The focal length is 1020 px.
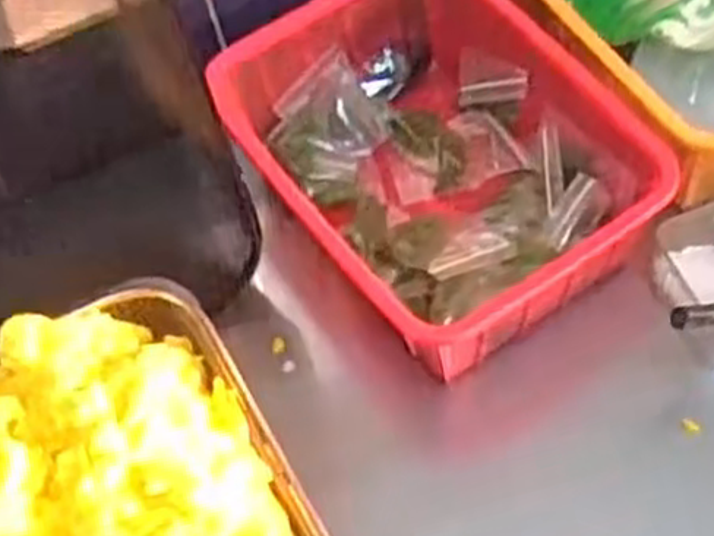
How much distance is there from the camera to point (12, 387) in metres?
0.674

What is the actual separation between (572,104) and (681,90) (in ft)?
0.292

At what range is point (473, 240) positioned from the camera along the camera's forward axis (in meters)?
0.762

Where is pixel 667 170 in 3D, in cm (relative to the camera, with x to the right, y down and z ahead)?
(20.8, -6.5, 67.8)

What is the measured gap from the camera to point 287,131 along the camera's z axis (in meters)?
0.817

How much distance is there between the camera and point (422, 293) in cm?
73.2

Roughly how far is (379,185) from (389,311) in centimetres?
17.6

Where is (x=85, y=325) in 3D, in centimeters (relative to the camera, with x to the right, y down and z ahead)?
(-17.7, 4.0, 69.9)

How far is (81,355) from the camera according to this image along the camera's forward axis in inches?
26.92

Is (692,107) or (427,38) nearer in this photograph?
(692,107)

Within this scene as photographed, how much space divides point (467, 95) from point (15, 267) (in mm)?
381

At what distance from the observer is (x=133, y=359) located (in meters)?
0.677

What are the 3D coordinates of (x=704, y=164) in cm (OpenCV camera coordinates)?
(25.4, -7.5, 74.0)

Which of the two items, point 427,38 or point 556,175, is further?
point 427,38

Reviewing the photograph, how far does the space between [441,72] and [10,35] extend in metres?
0.326

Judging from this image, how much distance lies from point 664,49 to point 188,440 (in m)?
0.465

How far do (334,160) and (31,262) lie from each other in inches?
9.92

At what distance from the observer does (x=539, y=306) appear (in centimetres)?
72.3

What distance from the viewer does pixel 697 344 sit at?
0.749 m

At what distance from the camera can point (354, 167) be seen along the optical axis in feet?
2.706
